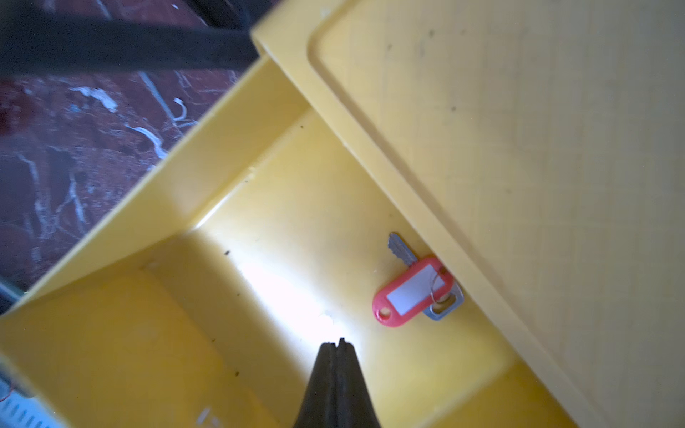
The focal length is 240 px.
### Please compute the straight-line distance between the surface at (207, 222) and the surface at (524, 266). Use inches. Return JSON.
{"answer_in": 6.3}

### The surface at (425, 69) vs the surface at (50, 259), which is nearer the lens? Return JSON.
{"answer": "surface at (425, 69)"}

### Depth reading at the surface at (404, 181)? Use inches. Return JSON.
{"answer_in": 2.8}

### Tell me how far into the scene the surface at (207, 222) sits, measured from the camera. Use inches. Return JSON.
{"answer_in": 6.0}

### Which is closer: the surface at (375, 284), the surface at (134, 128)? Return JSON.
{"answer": "surface at (375, 284)"}

